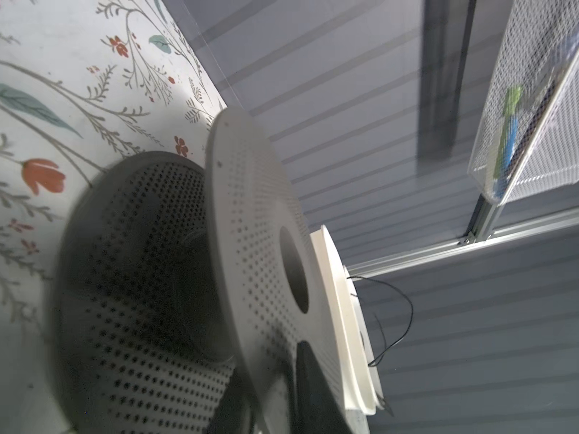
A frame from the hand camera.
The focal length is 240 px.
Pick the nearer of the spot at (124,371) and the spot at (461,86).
The spot at (124,371).

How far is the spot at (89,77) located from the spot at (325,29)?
289mm.

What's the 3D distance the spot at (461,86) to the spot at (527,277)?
602mm.

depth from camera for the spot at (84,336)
90mm.

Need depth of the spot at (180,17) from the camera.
288mm.

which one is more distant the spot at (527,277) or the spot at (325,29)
The spot at (527,277).

